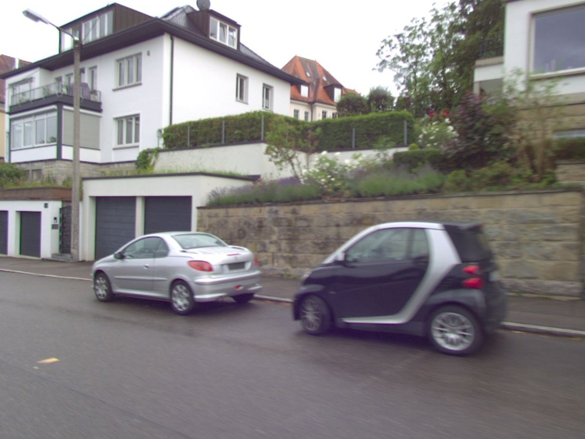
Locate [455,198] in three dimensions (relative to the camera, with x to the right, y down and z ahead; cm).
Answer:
(326, -42, 961)

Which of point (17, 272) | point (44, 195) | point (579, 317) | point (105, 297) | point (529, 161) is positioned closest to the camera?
point (579, 317)

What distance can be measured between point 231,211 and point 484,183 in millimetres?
6629

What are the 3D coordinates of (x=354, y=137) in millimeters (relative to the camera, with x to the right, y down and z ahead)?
(2335, -3056, 18182)

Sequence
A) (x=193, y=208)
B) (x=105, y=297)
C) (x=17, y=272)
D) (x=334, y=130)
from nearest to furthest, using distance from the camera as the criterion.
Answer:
(x=105, y=297) → (x=193, y=208) → (x=17, y=272) → (x=334, y=130)

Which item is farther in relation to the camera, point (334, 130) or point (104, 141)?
point (104, 141)

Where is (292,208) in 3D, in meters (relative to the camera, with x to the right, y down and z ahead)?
(-0.01, -0.28, 11.95)

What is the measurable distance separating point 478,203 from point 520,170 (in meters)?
0.94

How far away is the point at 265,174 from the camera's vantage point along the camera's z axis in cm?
1655

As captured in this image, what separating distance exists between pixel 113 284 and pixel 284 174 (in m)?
9.32

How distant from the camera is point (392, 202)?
10.4 m

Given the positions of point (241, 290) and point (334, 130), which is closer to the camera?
point (241, 290)

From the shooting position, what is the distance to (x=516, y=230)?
892cm

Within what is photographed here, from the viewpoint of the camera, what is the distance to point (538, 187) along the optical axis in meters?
8.98

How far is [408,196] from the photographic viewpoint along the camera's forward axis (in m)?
10.4

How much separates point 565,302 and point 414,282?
13.8 ft

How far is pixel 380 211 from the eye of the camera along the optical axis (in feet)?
34.6

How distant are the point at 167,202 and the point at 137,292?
7.04m

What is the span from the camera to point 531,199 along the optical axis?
8.80m

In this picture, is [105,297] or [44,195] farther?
[44,195]

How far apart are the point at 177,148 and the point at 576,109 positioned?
46.1ft

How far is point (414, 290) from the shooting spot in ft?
18.7

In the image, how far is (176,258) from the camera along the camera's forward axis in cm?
806
